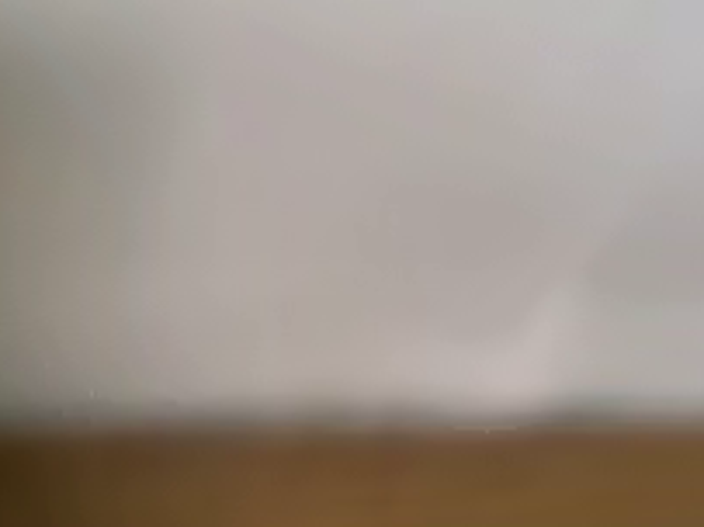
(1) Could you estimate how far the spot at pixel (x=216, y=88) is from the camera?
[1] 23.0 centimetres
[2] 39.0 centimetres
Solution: 1
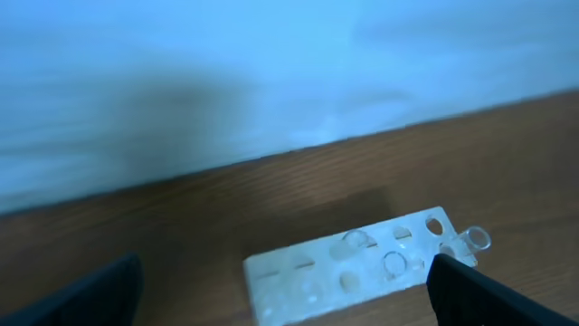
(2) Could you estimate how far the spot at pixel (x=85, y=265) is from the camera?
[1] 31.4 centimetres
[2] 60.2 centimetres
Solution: 1
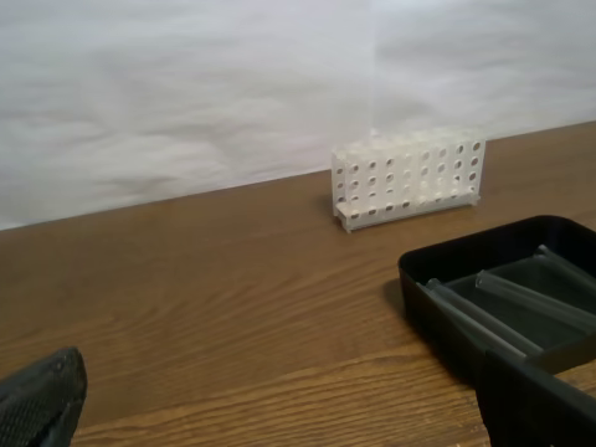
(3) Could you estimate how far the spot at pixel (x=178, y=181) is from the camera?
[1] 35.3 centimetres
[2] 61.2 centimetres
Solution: 2
